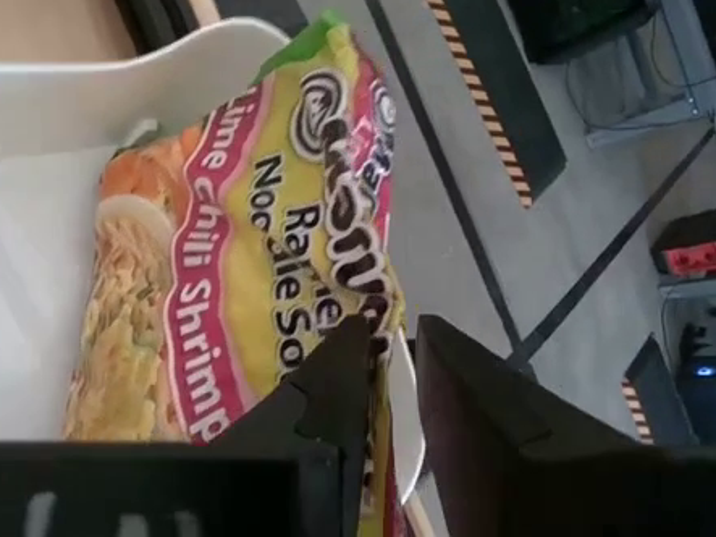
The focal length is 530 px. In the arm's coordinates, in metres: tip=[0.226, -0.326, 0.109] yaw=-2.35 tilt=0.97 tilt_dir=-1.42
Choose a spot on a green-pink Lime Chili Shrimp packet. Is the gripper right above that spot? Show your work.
Green-pink Lime Chili Shrimp packet: at (256, 230)
Where the gripper would land: (395, 338)
Offset right in the picture ≈ -0.020 m
Offset up in the picture ≈ 0.027 m
Picture right, in the arm's axes = (cos(yaw), sin(yaw)) = (cos(-2.35), sin(-2.35)) = (-0.703, -0.711)
Picture up, in the arm's axes = (-sin(yaw), cos(yaw)) = (0.711, -0.703)
Move = offset right × picture right + offset up × picture up = -0.020 × (-0.703, -0.711) + 0.027 × (0.711, -0.703) = (0.033, -0.005) m
Target = tip + move = (0.226, -0.326) + (0.033, -0.005) = (0.259, -0.331) m
Distance to move = √(0.033² + (-0.005)²) = 0.033 m
Lined up (within 0.02 m)? 0.033 ≥ 0.02, so no
